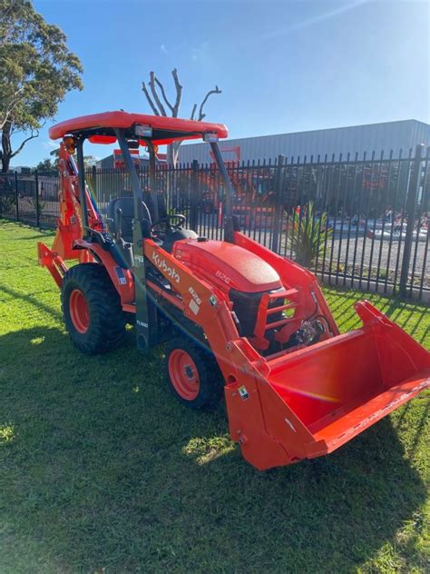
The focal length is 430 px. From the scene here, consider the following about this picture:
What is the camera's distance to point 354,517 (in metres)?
2.40

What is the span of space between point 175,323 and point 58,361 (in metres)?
1.50

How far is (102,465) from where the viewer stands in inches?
110

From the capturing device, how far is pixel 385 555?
217cm

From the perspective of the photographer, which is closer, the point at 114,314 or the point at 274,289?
the point at 274,289

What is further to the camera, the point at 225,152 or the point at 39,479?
the point at 225,152

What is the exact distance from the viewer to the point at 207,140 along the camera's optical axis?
13.5 feet

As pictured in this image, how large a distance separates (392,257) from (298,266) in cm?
870

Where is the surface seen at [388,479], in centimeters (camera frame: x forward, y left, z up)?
(270, -109, -121)

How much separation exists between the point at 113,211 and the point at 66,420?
2.23m

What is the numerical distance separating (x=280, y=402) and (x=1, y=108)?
26.6 m

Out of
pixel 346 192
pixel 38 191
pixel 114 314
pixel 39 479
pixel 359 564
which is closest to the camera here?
pixel 359 564

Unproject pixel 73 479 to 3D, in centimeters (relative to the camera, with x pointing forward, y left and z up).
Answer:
(268, 88, -120)

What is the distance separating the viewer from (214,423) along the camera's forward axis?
3.27 meters

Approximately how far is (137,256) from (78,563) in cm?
233

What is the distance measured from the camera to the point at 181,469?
2.79 metres

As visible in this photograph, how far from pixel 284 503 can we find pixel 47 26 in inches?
1192

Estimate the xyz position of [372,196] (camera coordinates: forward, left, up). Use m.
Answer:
(8.13, -2.98, 1.71)

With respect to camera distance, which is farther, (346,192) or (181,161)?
(181,161)

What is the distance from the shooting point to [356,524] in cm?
235

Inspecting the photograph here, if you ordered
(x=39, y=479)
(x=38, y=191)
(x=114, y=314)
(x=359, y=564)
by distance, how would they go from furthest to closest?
(x=38, y=191) → (x=114, y=314) → (x=39, y=479) → (x=359, y=564)

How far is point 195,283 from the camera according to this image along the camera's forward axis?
3137 millimetres

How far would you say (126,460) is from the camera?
2.87 meters
